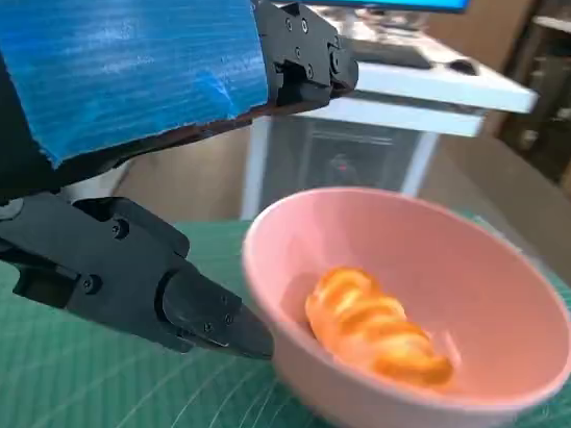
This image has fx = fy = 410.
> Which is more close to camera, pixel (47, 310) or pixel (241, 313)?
Pixel (241, 313).
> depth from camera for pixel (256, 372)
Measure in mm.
Around 281 millimeters.
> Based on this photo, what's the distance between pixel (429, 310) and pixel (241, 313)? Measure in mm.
Around 231 millimeters.
